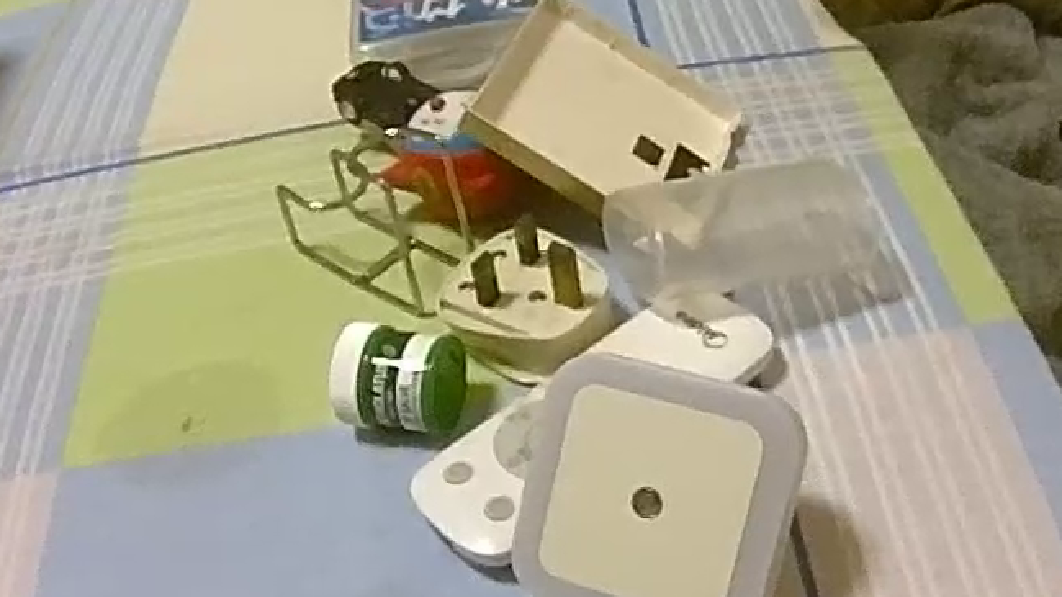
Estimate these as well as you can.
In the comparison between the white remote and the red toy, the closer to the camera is the white remote.
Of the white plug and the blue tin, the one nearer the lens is the white plug.
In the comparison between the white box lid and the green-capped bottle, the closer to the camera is the green-capped bottle.
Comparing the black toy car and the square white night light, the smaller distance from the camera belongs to the square white night light.
